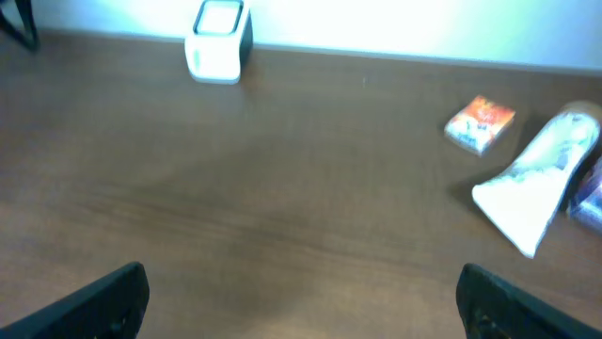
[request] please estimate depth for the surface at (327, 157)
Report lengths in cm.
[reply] 38.1
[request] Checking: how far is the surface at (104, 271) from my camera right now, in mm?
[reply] 286
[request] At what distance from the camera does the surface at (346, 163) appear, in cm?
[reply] 37.3
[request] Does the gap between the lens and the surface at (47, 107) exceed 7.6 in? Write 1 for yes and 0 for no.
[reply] 1
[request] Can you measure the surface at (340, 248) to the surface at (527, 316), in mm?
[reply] 234
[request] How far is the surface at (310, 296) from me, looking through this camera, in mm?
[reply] 266
